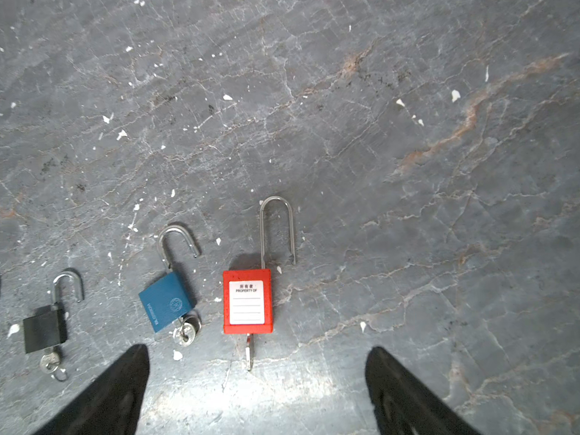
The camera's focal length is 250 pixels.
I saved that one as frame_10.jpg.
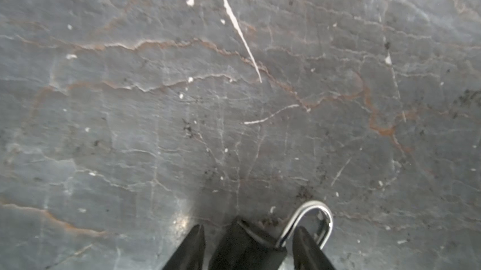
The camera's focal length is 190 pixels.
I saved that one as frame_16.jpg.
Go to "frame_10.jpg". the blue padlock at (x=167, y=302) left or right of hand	Left.
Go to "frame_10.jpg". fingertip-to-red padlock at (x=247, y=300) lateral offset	Left 0.7 centimetres.
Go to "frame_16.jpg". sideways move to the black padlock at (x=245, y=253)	Left 0.1 centimetres.
